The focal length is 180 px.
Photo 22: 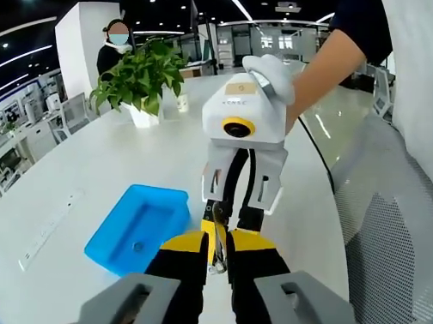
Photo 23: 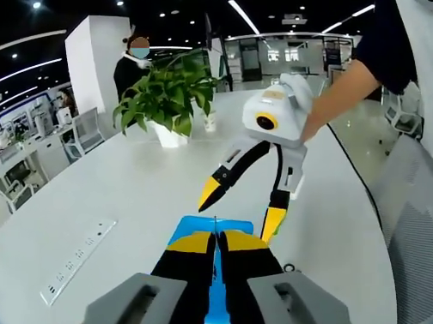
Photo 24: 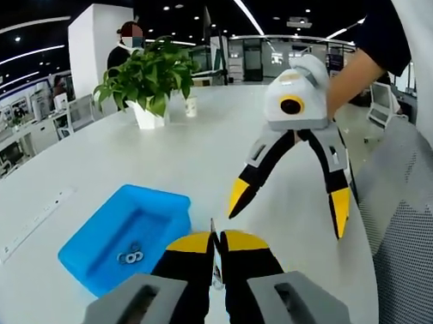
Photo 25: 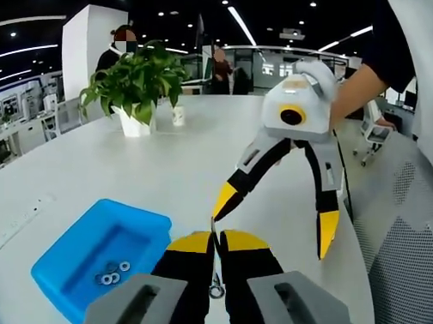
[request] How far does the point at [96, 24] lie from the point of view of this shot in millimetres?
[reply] 1885 millimeters
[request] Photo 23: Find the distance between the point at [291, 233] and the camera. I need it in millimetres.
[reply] 289 millimeters
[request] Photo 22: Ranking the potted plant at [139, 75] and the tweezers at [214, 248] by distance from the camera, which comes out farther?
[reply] The potted plant
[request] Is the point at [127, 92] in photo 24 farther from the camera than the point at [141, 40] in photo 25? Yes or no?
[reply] No
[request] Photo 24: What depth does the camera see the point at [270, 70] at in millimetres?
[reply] 5098 millimeters
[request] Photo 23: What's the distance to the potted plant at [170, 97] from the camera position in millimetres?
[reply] 516 millimeters
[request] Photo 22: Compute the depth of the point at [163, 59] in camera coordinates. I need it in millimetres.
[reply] 563 millimeters
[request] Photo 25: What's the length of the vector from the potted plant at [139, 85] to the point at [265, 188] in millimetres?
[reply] 407 millimeters
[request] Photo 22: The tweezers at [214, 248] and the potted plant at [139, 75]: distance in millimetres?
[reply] 563 millimeters
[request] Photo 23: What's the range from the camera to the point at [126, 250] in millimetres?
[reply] 300 millimeters
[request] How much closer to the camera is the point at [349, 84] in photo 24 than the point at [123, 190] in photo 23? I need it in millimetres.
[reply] 282 millimeters
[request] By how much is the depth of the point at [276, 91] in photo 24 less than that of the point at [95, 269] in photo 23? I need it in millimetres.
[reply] 79 millimeters
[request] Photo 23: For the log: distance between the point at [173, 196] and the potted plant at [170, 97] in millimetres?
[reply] 296 millimeters
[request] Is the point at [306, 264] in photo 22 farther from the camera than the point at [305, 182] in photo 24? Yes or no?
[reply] No
